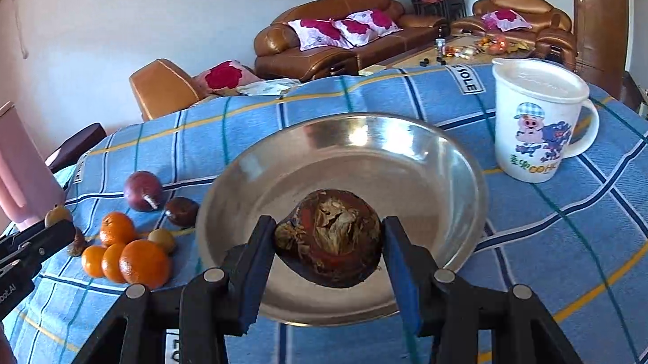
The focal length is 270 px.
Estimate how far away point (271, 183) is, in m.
0.28
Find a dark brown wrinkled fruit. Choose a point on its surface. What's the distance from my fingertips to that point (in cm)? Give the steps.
Where the fingertips would meet: at (329, 227), depth: about 12.9 cm
Dark brown wrinkled fruit: at (329, 240), depth: about 10.0 cm
Forward = object depth - fingertip depth = 10.0 - 12.9 = -2.9 cm
Right of the fingertips: about 0.0 cm
Down from the fingertips: about -0.3 cm
Straight-line distance = sqrt(forward^2 + right^2 + down^2) = sqrt((-2.9)^2 + 0.0^2 + (-0.3)^2) = 2.9 cm
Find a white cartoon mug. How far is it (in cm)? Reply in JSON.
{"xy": [540, 97], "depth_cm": 16.1}
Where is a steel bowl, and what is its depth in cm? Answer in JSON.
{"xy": [406, 167], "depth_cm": 26.4}
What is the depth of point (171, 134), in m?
0.34
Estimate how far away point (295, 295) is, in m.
0.17
